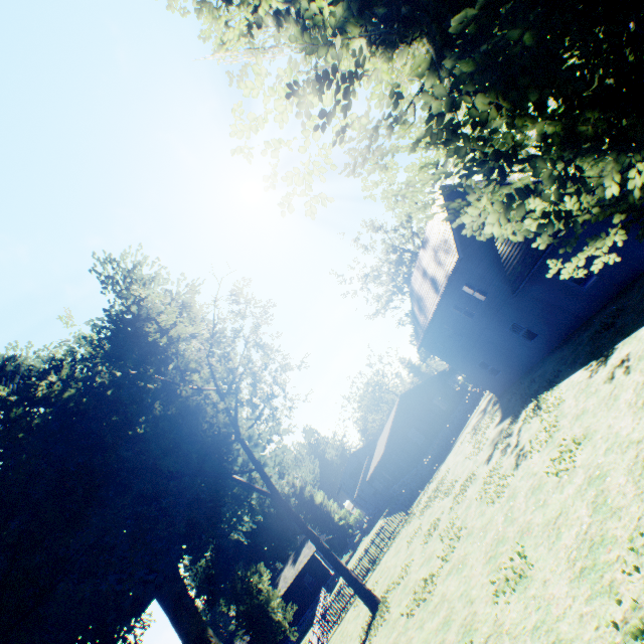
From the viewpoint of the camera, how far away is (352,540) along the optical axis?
48.1m

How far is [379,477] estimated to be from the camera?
158 ft

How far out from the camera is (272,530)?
54969mm

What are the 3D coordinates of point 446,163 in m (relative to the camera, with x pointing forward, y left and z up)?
(2.67, -1.03, 1.32)

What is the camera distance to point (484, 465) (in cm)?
1548

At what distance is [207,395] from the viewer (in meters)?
18.3

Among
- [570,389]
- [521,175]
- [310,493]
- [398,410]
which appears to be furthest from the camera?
[310,493]

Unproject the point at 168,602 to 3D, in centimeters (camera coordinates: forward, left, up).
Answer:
(2523, 1203, -2196)

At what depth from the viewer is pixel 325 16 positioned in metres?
2.12

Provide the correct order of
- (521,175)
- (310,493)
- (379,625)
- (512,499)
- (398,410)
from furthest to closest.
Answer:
(310,493), (398,410), (521,175), (379,625), (512,499)

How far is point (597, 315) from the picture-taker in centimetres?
1495

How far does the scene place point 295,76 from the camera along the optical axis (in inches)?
91.6

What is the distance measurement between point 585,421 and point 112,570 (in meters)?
21.3

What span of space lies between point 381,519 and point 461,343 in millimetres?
31592

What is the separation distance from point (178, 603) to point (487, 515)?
26.8 m

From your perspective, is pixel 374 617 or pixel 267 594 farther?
pixel 267 594

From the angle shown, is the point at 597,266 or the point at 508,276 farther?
the point at 508,276

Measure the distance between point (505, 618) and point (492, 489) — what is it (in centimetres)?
632

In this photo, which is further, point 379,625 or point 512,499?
point 379,625

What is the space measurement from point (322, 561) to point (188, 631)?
2241 centimetres

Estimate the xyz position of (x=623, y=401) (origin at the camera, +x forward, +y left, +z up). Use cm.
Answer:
(797, -746, -198)

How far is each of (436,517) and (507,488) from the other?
7.54m

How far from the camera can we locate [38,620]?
19.0 meters
